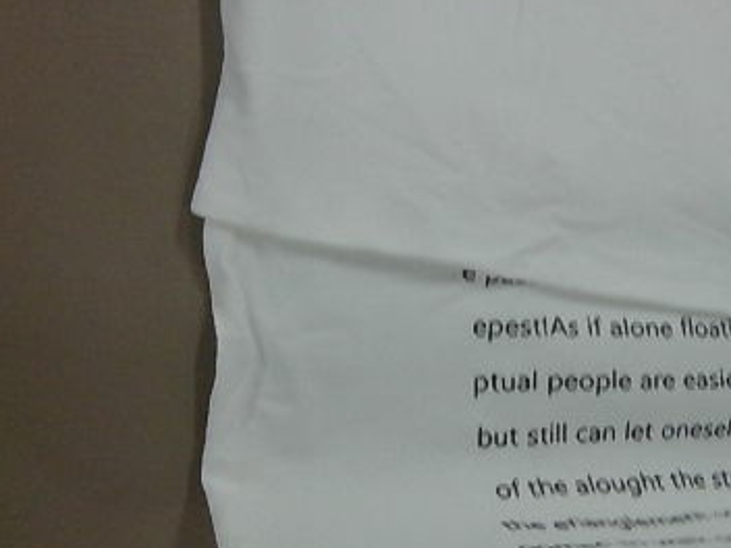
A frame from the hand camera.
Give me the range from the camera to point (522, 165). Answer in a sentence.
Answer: Point (522, 165) lies at roughly 41.1 cm from the camera.
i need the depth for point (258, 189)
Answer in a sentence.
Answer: In this image, the depth of point (258, 189) is roughly 38.3 cm.
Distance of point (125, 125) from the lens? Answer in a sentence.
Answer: Relative to the camera, point (125, 125) sits at a depth of 37.8 cm.
